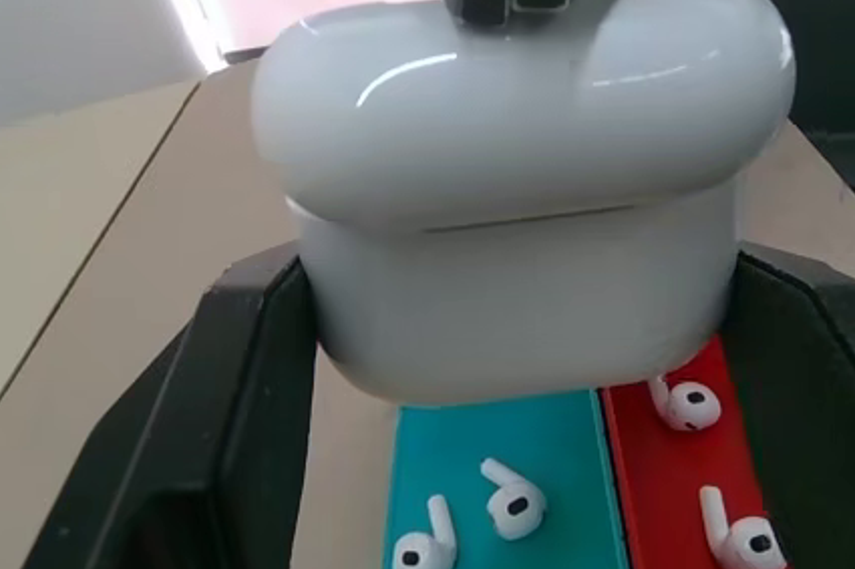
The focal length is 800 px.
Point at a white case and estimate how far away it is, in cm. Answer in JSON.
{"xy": [522, 183], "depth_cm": 7.4}
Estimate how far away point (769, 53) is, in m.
0.069
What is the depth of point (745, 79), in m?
0.068
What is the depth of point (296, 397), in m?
0.088
